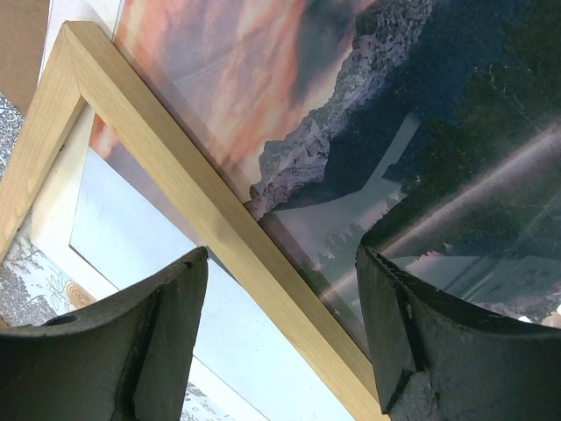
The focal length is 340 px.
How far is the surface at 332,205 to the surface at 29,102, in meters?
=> About 0.191 m
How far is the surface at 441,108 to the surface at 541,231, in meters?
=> About 0.055 m
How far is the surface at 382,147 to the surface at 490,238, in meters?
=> About 0.052 m
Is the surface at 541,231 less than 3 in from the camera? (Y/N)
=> N
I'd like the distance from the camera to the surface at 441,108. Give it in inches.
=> About 4.4 in
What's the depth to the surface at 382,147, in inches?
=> About 5.0 in
